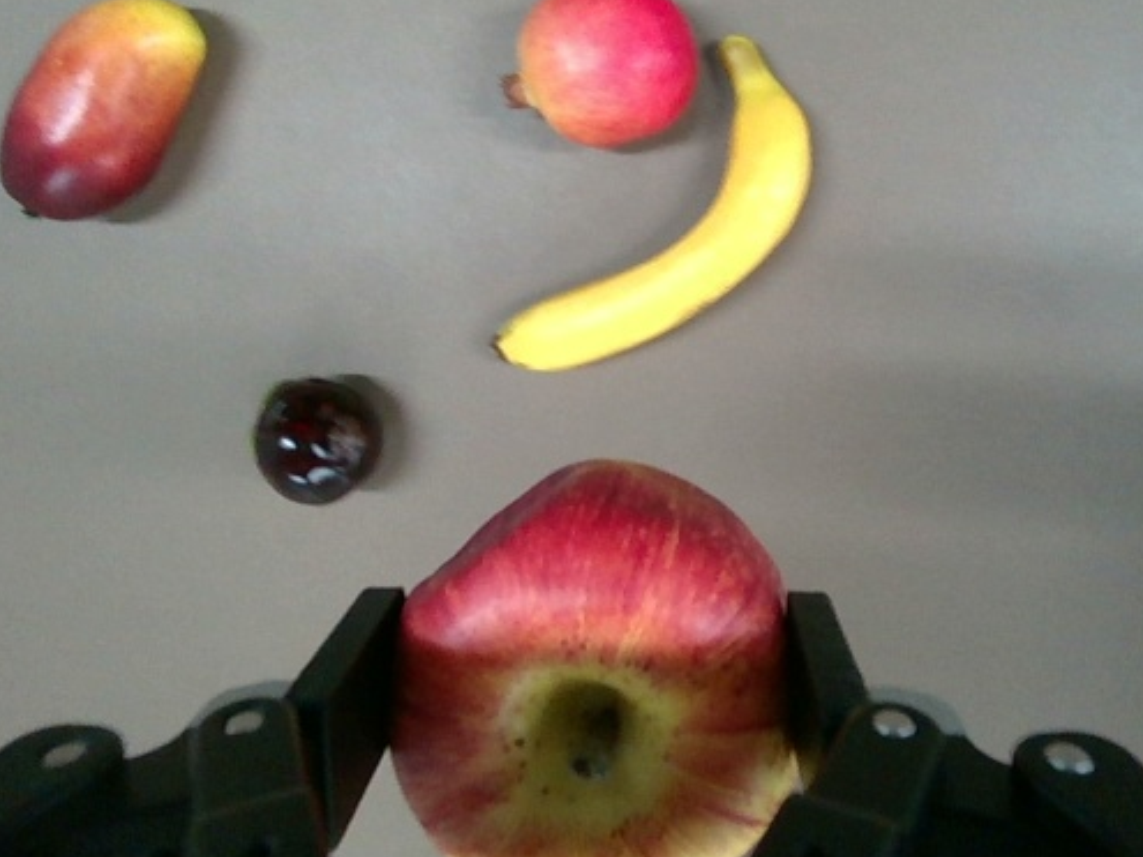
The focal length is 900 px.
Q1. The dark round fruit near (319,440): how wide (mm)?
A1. 58 mm

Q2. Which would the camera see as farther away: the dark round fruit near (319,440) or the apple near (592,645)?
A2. the dark round fruit

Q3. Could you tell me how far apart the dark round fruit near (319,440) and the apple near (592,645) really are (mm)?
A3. 326 mm

